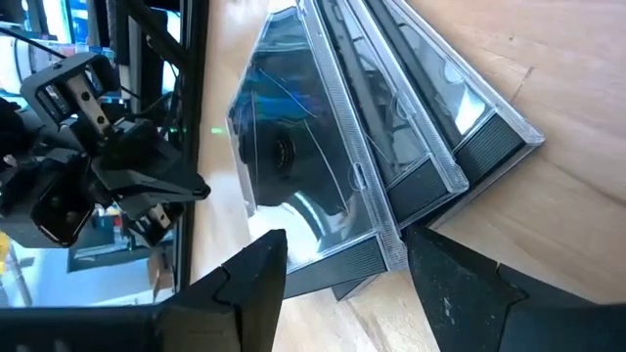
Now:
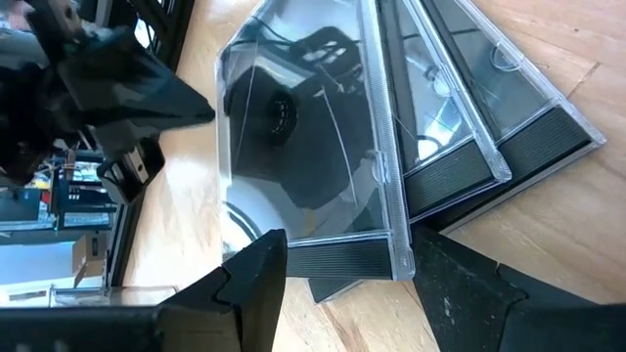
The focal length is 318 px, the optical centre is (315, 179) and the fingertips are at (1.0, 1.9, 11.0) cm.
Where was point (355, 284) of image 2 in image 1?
[368, 281]
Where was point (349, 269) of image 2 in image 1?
[355, 268]
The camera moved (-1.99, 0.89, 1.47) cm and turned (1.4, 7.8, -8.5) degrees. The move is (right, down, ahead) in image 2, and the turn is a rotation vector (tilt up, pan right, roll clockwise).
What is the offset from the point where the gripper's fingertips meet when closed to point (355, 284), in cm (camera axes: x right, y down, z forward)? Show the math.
Match in image 1: (368, 281)
Lens distortion: small
Without the rotation = (368, 281) rotated by (-1.4, -7.8, 8.5) degrees = (309, 292)
Shift in x = 309 − 355 = -46 px
Pixels from centre = 309 − 315 = -6 px
Depth = (focal length × move right − pixels from centre × move ahead) ÷ shift = (318 × (-1.99) − (-6) × 1.47) ÷ (-46) = (-632.82 − (-8.82)) ÷ (-46) = -624 ÷ (-46) = 13.6 cm
Right of the camera = (x − centre x) × depth ÷ focal length = (355 − 315) × 13.6 ÷ 318 = 1.7 cm
Down from the camera = (y − centre y) × depth ÷ focal length = (284 − 179) × 13.6 ÷ 318 = 4.5 cm
Offset = (right, down, depth) − fingertips = (1.7, 4.5, 13.6) − (1.0, 1.9, 11.0) = (0.7, 2.6, 2.6) cm
Would closing now pinch that exact spot? no
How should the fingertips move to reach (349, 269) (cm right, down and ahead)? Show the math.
Match in image 1: (355, 268)
Lens distortion: small
Without the rotation = (355, 268) rotated by (-1.4, -7.8, 8.5) degrees = (298, 278)
Shift in x = 298 − 349 = -51 px
Pixels from centre = 298 − 315 = -17 px
Depth = (focal length × move right − pixels from centre × move ahead) ÷ shift = (318 × (-1.99) − (-17) × 1.47) ÷ (-51) = (-632.82 − (-24.99)) ÷ (-51) = -607.83 ÷ (-51) = 11.9 cm
Right of the camera = (x − centre x) × depth ÷ focal length = (349 − 315) × 11.9 ÷ 318 = 1.3 cm
Down from the camera = (y − centre y) × depth ÷ focal length = (269 − 179) × 11.9 ÷ 318 = 3.4 cm
Offset = (right, down, depth) − fingertips = (1.3, 3.4, 11.9) − (1.0, 1.9, 11.0) = (0.3, 1.5, 0.9) cm
Would closing now pinch that exact spot? maybe
